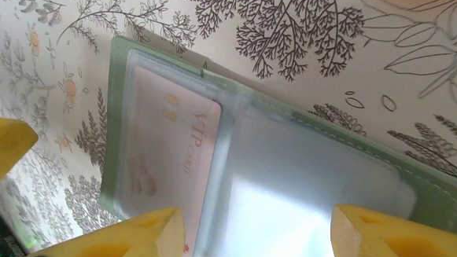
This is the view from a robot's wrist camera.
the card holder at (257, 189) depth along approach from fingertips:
0.9 in
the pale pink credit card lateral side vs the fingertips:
left
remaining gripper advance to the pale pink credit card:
2.0 in
